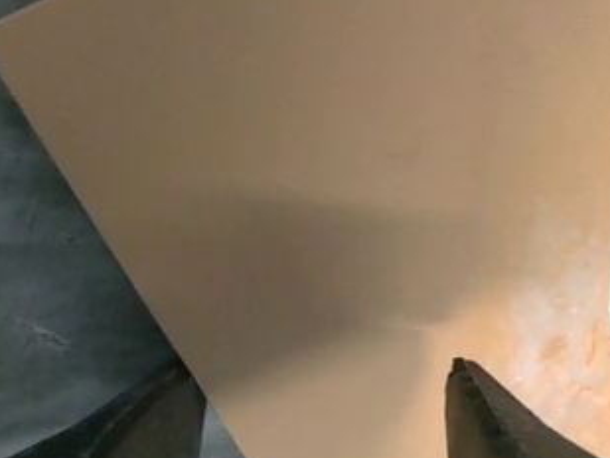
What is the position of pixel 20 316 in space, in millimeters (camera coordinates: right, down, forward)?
(-43, 13, 131)

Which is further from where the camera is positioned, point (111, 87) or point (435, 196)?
point (435, 196)

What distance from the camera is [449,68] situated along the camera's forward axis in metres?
0.131

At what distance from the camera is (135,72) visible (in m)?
0.113

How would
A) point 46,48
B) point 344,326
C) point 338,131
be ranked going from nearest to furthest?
point 46,48 → point 338,131 → point 344,326

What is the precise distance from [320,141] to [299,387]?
0.050 meters

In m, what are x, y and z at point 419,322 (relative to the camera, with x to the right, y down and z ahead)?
(0.022, 0.018, 0.158)

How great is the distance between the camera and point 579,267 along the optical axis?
0.552 feet

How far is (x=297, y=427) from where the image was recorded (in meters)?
0.161

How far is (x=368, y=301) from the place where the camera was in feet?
0.491

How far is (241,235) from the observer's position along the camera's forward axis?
0.434 feet

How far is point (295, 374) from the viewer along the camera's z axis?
0.500ft

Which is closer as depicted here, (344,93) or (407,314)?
(344,93)

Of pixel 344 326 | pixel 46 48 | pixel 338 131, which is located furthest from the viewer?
pixel 344 326

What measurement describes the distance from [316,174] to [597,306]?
3.15 inches

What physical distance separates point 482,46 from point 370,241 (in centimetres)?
3.6

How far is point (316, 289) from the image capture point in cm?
14.4

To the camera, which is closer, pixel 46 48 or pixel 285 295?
pixel 46 48

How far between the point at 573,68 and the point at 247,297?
66mm

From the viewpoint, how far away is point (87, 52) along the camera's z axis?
110mm

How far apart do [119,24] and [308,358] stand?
6.9cm

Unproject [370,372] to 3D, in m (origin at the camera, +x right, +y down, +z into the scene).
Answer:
(0.013, 0.027, 0.160)
